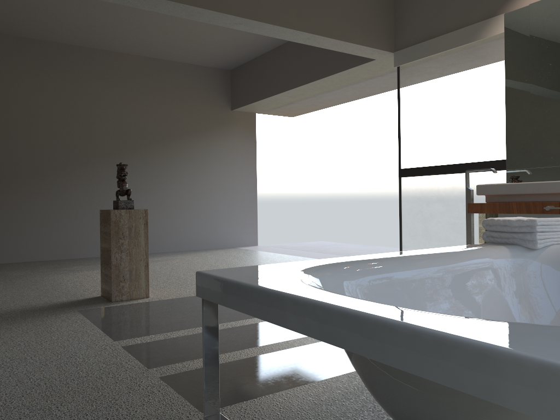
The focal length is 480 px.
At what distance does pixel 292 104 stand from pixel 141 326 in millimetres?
5491

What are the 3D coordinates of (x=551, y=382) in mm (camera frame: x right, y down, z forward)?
(363, 237, 648)

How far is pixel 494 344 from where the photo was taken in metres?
0.73

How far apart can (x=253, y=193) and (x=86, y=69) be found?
3.26 meters

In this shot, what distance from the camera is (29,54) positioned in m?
6.50

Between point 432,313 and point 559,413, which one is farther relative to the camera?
point 432,313

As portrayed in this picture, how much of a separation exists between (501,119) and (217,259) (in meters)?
4.27

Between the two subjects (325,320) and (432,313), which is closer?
(432,313)

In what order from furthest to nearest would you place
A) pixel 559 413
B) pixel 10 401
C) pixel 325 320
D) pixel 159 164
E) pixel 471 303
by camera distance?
pixel 159 164, pixel 471 303, pixel 10 401, pixel 325 320, pixel 559 413

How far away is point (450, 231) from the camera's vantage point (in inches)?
282

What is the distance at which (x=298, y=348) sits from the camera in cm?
243

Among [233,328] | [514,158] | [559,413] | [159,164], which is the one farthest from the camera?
[159,164]

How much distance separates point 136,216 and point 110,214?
0.64ft

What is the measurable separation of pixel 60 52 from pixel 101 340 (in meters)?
5.41

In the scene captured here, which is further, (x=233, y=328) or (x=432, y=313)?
(x=233, y=328)

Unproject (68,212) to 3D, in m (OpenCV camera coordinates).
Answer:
(-2.95, 0.10, 6.76)

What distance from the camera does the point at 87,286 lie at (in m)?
4.41

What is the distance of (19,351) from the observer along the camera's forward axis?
2439 mm

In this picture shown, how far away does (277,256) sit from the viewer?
666cm

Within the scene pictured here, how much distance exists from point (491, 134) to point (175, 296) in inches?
195

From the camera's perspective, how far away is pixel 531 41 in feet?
12.9

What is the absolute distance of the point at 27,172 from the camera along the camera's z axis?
6.48 m

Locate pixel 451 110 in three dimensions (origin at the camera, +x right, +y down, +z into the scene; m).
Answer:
(2.51, -1.39, 7.11)
